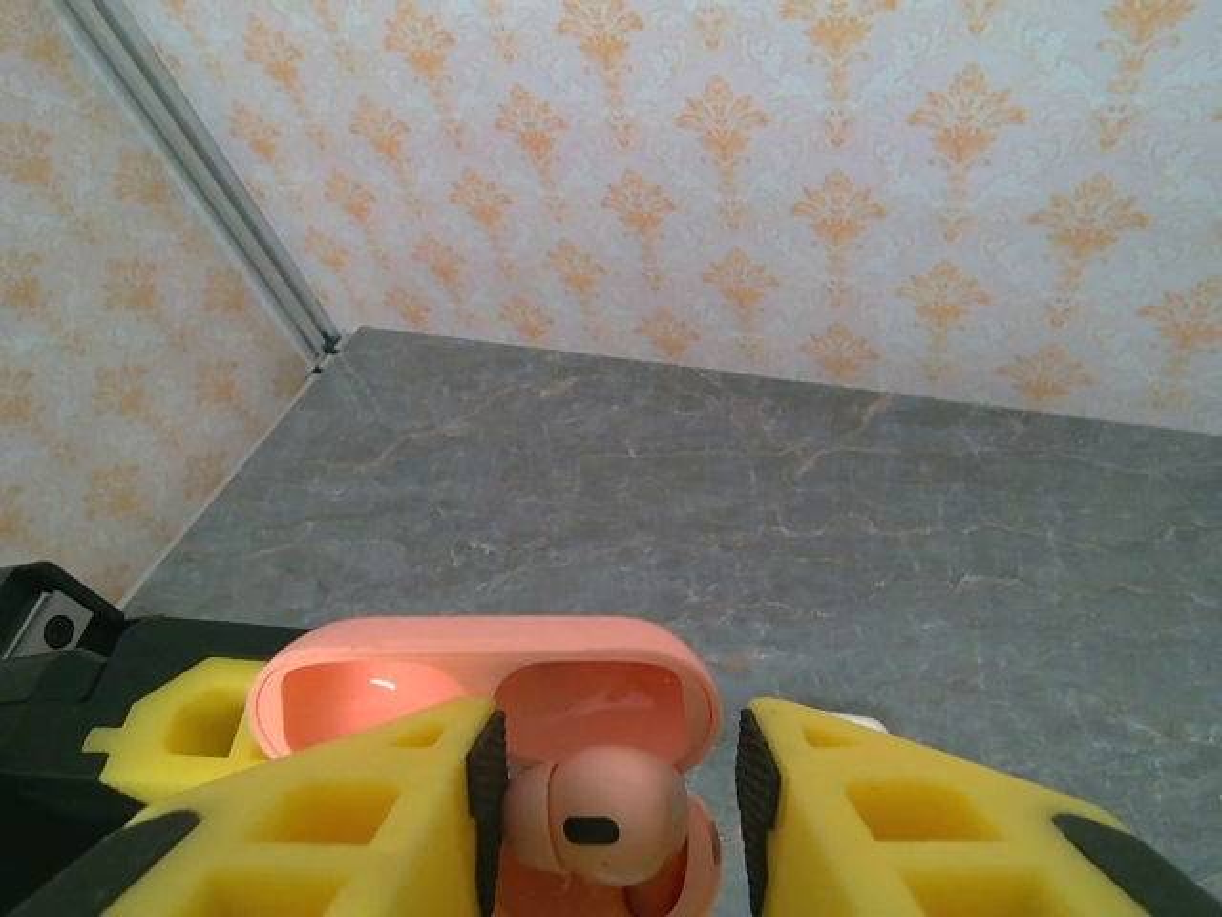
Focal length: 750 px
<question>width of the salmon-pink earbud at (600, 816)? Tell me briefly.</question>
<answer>0.014 m, roughly.</answer>
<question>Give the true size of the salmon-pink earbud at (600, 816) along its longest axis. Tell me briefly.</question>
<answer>0.022 m end to end.</answer>
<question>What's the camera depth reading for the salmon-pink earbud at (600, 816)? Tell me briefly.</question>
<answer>The camera is 0.083 m from the salmon-pink earbud at (600, 816).</answer>
